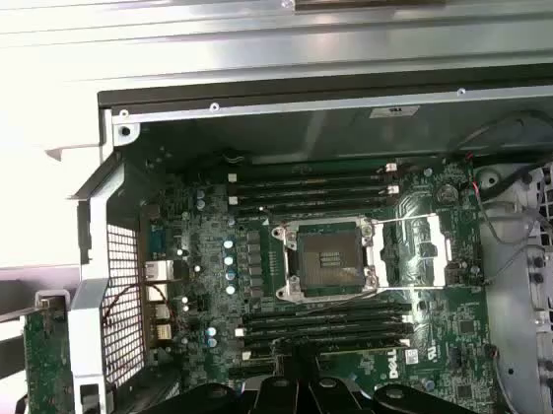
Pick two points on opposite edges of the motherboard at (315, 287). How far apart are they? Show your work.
Physical size ≈ 28.9 cm
Opposite edges: (164, 287), (483, 287)
Size in the image = 483 - 164 = 319 px
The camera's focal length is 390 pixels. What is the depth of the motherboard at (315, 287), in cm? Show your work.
Depth = focal length * physical size / size in the image = 390 * 28.9 / 319 = 35.3 cm
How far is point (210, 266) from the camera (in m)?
0.355
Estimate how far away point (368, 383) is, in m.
0.351
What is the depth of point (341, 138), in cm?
30.5
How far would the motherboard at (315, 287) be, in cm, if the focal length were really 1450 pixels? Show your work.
Depth = focal length * physical size / size in the image = 1450 * 28.9 / 319 = 131.4 cm
